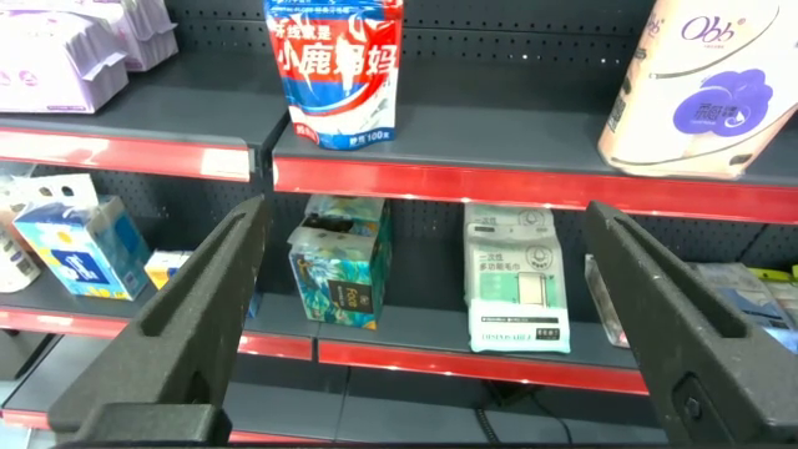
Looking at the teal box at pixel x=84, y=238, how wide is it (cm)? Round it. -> roughly 20 centimeters
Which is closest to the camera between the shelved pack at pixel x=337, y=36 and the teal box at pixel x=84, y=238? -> the shelved pack
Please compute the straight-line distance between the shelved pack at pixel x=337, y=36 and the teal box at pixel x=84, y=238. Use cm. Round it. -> roughly 55 centimeters
